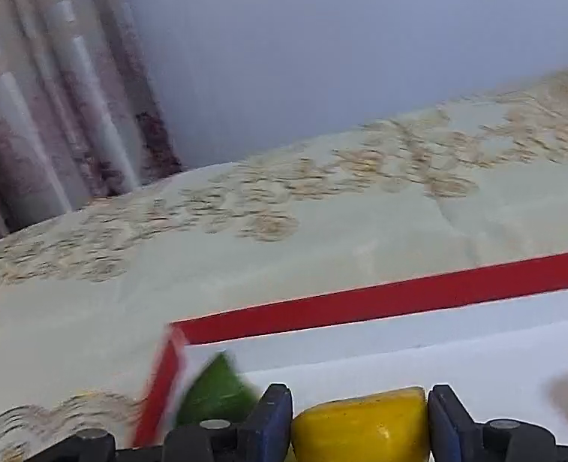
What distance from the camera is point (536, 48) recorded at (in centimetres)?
90.5

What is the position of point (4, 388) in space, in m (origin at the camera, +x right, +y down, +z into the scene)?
(-0.174, 0.092, 0.305)

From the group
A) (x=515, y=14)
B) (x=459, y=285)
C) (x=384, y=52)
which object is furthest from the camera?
(x=384, y=52)

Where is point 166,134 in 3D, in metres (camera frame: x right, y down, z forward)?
(-0.262, -0.213, 1.220)

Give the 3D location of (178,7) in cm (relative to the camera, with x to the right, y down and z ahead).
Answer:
(-22.2, -45.1, 106.7)

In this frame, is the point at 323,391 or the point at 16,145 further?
the point at 16,145

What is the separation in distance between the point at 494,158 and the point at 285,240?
0.158 metres

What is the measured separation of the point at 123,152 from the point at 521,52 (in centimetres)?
74.8

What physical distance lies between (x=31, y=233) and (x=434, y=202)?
0.356 m

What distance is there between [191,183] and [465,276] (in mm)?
279

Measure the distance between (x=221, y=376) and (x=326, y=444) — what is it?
10.1 cm

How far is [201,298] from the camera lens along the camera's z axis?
1.060 ft

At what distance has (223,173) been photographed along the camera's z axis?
1.494ft

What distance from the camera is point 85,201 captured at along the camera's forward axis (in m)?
0.879

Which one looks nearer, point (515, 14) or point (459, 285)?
point (459, 285)

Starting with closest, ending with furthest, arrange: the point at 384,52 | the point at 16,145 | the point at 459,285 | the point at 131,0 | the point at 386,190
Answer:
the point at 459,285 → the point at 386,190 → the point at 16,145 → the point at 384,52 → the point at 131,0

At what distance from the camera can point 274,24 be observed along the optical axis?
1030 mm

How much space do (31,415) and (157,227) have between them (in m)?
0.174

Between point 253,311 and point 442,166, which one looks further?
point 442,166

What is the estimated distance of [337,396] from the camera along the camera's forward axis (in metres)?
0.234

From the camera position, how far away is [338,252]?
1.072 ft

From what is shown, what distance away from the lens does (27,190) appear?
77.6 centimetres

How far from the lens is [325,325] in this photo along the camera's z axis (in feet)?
0.811
